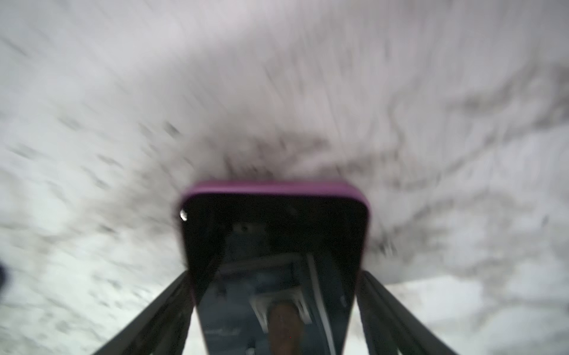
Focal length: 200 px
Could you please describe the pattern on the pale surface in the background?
Grey, marble-like veins and blotches
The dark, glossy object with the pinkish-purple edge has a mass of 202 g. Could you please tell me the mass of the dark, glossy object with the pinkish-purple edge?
Its mass is 202 g.
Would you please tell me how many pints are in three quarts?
There are six pints in three quarts.
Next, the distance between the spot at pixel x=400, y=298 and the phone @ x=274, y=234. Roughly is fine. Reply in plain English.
roughly 0.08 metres
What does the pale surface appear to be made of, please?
Marble or a marble-look material
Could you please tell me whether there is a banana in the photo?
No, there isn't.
